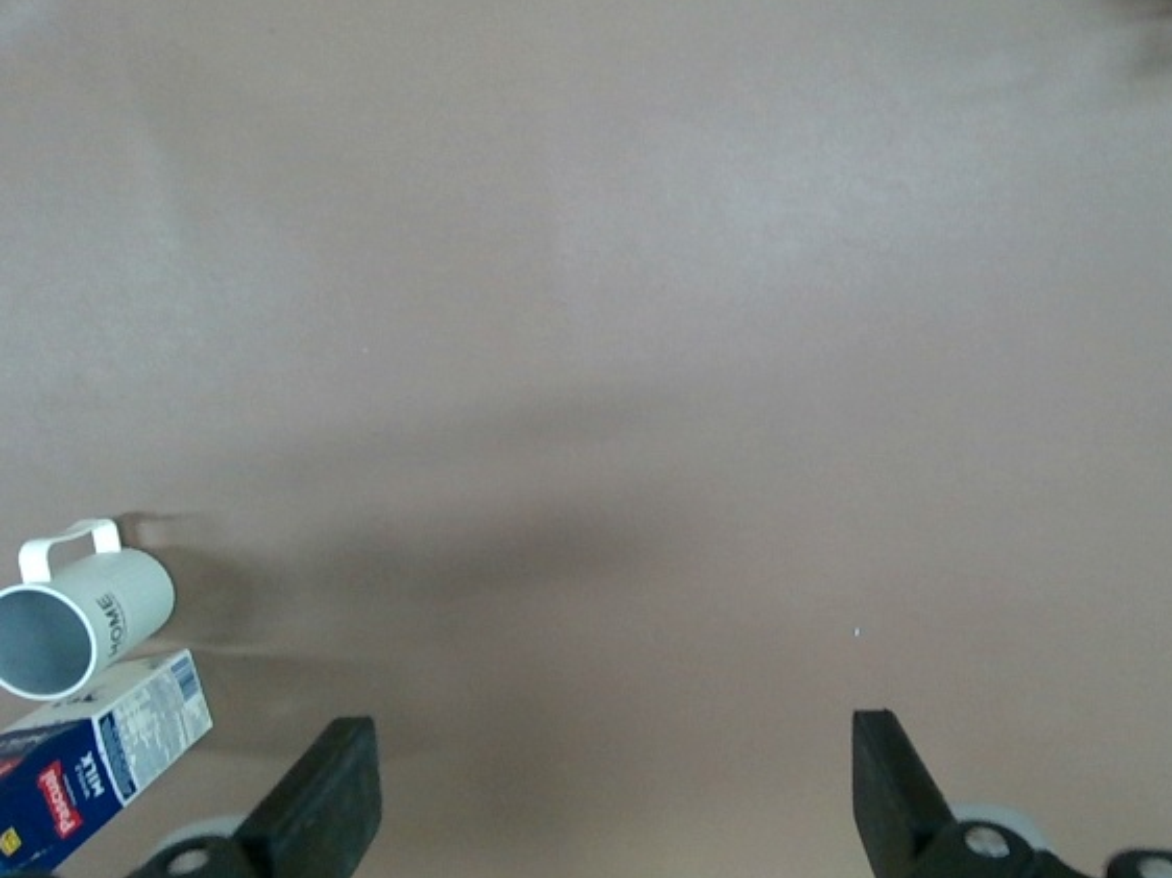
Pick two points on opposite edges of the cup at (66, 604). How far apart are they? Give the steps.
Actual size: about 10.1 cm
Edge pixels: (23, 545), (110, 664)
Apparent size = sqrt((110 - 23)^2 + (664 - 545)^2) = 147 px
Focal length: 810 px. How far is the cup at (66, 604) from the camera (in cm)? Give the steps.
Distance from the camera = focal length * actual size / apparent size = 810 * 10.1 / 147 = 55.7 cm
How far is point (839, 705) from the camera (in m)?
0.655
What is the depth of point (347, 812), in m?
0.134
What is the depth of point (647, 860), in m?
0.683
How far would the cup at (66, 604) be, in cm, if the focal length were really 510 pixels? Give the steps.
Distance from the camera = focal length * actual size / apparent size = 510 * 10.1 / 147 = 35.0 cm
